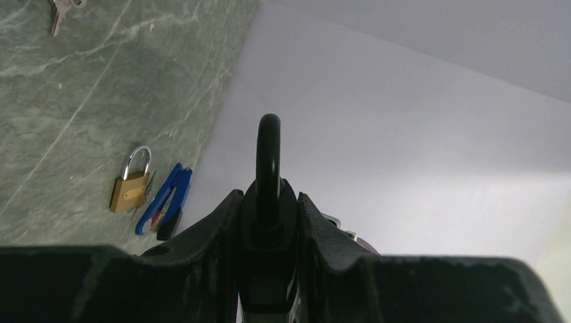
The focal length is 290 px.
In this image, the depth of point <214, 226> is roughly 9.6 centimeters.
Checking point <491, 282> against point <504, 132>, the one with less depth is point <491, 282>.
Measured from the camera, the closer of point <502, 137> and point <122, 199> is point <122, 199>.
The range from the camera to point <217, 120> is 76.2 centimeters.
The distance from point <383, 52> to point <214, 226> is 75.2 centimeters.
